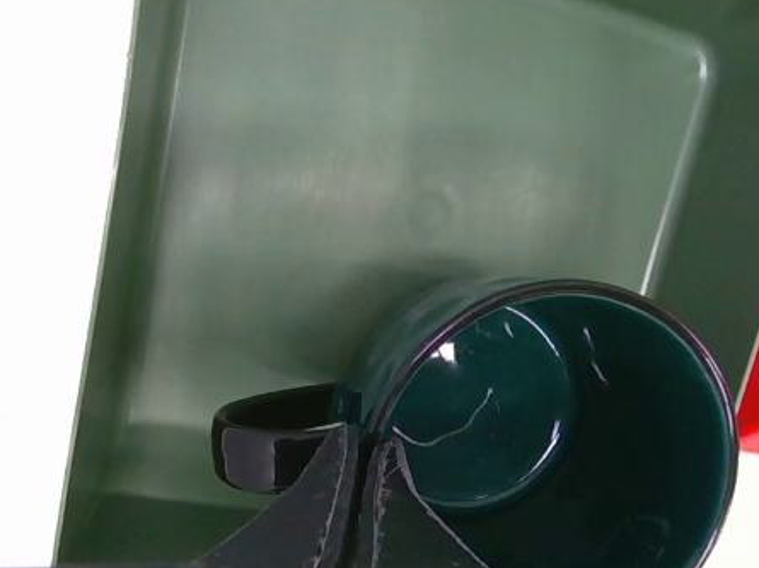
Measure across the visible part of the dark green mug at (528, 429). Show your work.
Actual span ≈ 12.5 cm
Endpoints: (215, 421), (735, 435)
Span in pixels = √((735 - 215)² + (435 - 421)²) = 520 px
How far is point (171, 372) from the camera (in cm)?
21.9
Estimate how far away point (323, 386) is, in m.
0.207
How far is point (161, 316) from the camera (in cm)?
21.4
